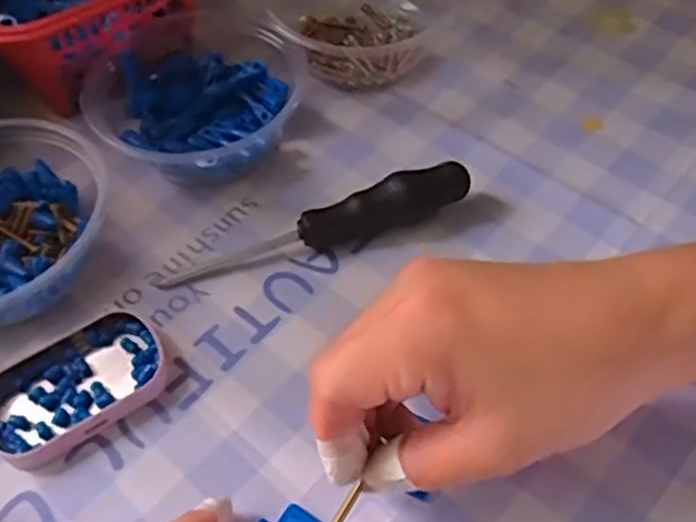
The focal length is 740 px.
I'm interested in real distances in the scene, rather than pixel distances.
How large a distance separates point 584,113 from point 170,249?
0.240m

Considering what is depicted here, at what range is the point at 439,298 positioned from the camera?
0.763 ft

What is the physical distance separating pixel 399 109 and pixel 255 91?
0.273 ft

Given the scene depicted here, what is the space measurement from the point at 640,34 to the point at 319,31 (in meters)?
0.196

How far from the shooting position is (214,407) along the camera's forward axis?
0.323 meters

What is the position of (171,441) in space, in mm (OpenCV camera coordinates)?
(-75, 76, 315)

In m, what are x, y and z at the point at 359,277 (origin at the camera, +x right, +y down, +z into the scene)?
(0.005, 0.008, 0.360)

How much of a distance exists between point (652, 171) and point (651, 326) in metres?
0.181

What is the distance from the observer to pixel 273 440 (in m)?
0.314

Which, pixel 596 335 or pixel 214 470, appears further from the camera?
pixel 214 470

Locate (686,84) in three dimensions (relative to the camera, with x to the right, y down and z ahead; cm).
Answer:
(19.4, -10.2, 43.2)

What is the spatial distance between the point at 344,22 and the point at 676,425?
29.4 centimetres

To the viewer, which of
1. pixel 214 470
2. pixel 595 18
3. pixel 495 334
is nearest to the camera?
pixel 495 334

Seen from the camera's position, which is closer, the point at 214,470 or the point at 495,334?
the point at 495,334

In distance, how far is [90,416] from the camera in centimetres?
31.7

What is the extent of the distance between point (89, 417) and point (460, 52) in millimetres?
295

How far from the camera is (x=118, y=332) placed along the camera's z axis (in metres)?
0.340

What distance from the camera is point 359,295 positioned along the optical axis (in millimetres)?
355

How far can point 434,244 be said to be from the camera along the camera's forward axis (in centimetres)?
37.2

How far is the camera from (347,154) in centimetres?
40.7

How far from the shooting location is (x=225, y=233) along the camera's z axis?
37.7 centimetres

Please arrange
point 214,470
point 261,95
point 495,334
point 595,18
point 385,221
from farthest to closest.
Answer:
point 595,18, point 261,95, point 385,221, point 214,470, point 495,334

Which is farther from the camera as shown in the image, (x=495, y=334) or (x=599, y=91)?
(x=599, y=91)
